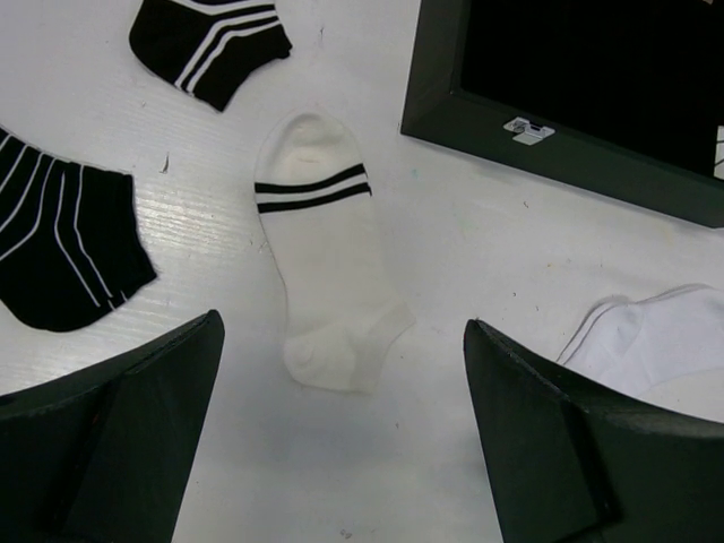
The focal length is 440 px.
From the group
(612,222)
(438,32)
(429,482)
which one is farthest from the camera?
(612,222)

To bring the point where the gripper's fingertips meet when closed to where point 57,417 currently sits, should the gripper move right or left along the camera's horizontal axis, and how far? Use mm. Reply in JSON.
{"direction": "left", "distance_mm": 42}

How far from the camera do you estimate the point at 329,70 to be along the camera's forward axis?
0.317 meters

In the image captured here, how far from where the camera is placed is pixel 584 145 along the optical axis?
295 millimetres

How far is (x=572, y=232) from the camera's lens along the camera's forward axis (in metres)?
0.385

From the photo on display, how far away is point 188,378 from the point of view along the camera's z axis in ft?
0.394

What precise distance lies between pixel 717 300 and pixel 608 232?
157mm

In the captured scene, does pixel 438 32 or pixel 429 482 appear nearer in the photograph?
pixel 438 32

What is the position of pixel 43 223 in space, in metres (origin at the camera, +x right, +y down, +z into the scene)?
(-0.185, -0.030, 0.256)

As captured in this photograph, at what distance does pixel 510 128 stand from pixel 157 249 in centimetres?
24.2

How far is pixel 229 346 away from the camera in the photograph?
29.2 centimetres

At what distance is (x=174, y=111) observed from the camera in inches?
11.18

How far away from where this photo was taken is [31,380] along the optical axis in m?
0.256

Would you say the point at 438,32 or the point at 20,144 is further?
the point at 438,32

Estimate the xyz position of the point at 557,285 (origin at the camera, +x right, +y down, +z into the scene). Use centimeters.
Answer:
(16.9, 1.0, 37.8)

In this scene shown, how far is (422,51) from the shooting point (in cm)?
31.9

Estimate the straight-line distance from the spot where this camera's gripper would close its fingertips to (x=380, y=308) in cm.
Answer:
17.5

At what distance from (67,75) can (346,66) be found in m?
0.179

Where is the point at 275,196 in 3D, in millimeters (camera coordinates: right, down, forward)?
(-57, -52, 296)

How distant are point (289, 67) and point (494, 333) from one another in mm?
258

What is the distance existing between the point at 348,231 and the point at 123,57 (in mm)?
181

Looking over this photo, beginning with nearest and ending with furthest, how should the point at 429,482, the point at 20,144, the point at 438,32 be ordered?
the point at 20,144, the point at 438,32, the point at 429,482

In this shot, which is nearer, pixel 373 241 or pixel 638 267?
pixel 373 241

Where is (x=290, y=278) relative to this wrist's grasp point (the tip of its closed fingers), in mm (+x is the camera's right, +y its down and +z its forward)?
(-42, -15, 153)

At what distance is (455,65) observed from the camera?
26.6cm

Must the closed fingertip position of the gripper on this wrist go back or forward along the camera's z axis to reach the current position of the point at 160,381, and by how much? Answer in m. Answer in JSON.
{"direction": "back", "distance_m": 0.046}

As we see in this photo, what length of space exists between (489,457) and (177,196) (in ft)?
0.803
